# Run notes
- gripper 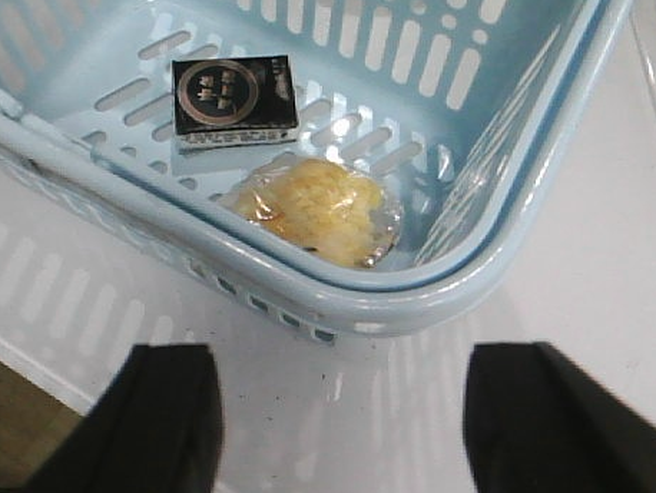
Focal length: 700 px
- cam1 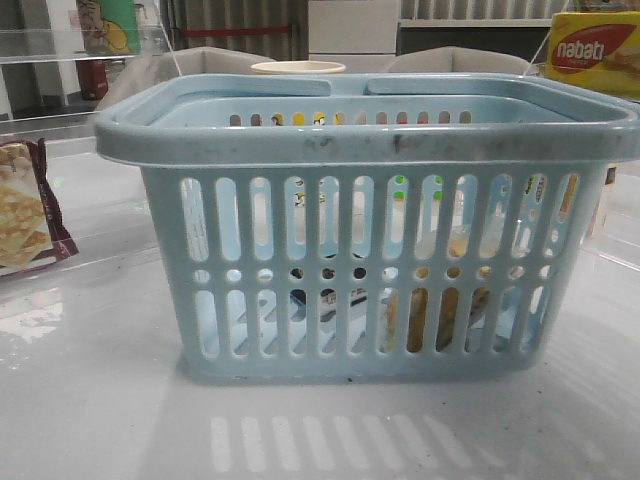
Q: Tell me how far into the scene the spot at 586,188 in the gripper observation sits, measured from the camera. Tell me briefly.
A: The camera is 0.456 meters from the spot at 586,188 in the gripper observation.
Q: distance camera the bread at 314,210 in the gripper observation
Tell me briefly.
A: Close to 0.368 meters.
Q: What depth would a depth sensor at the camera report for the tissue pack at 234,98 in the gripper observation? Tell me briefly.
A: The tissue pack at 234,98 in the gripper observation sits about 0.424 meters away.
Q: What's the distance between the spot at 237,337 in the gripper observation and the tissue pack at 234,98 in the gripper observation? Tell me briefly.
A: About 0.143 meters apart.
